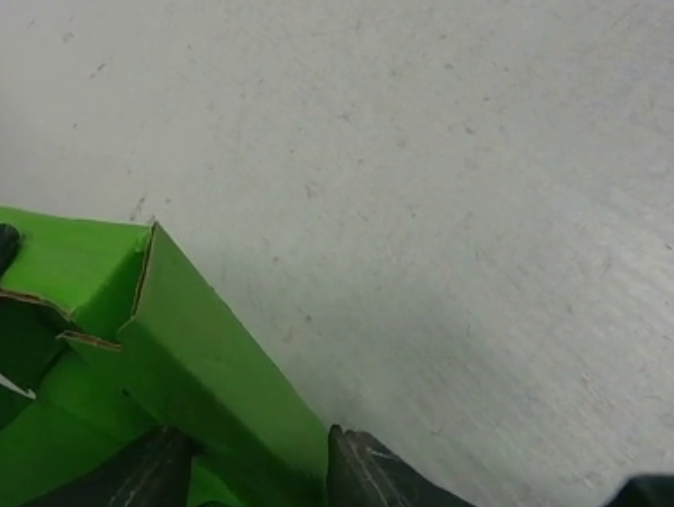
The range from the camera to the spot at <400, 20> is 21.4 centimeters.
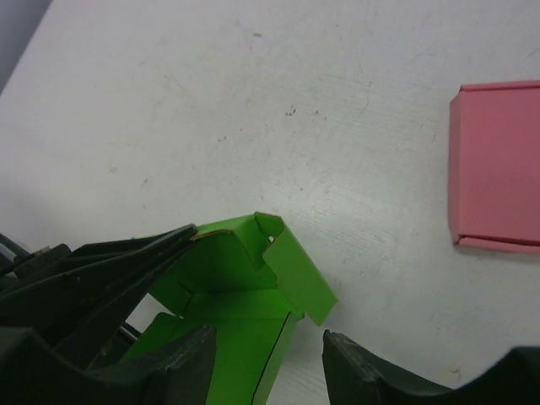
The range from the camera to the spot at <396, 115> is 29.4 centimeters.
